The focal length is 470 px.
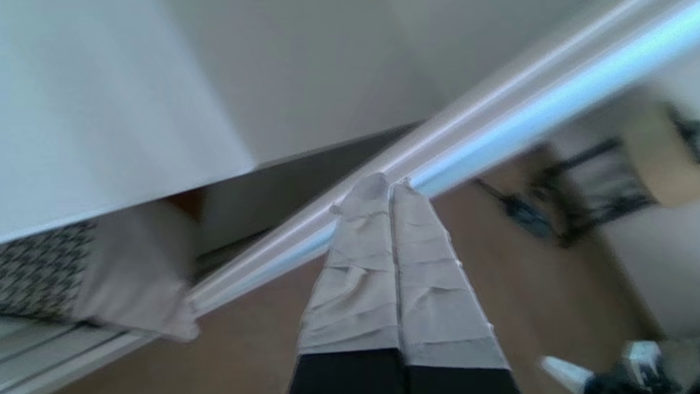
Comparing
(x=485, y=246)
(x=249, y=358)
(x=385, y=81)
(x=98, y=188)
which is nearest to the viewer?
(x=98, y=188)

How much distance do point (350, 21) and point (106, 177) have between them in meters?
0.492

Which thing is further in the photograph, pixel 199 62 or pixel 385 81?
pixel 385 81

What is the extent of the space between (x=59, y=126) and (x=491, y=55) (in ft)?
2.123

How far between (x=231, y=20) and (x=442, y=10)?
0.392 m

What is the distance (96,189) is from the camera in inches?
15.91

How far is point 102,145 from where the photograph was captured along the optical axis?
1.396 feet

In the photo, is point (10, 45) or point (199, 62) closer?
point (10, 45)

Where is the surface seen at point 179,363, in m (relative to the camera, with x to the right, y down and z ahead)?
(-0.332, 0.323, 0.899)

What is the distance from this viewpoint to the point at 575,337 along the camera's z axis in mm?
1869

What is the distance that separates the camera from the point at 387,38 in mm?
811

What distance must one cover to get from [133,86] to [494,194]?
173.1 centimetres

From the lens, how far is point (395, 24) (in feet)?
2.790

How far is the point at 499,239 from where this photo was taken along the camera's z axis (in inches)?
73.22

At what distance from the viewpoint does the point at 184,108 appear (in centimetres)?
50.0

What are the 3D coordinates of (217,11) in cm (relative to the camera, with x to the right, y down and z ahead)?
(-16.4, -22.9, 58.9)

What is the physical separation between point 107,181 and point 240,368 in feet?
2.192

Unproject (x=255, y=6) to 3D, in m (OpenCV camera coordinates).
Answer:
(-0.127, -0.255, 0.639)

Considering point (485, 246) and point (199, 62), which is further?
point (485, 246)

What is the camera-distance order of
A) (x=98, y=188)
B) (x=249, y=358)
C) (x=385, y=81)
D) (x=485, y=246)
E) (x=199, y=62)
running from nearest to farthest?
1. (x=98, y=188)
2. (x=199, y=62)
3. (x=385, y=81)
4. (x=249, y=358)
5. (x=485, y=246)

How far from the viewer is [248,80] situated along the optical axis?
57.7 cm

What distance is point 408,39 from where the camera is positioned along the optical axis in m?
0.860

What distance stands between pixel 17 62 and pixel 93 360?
20.54 inches
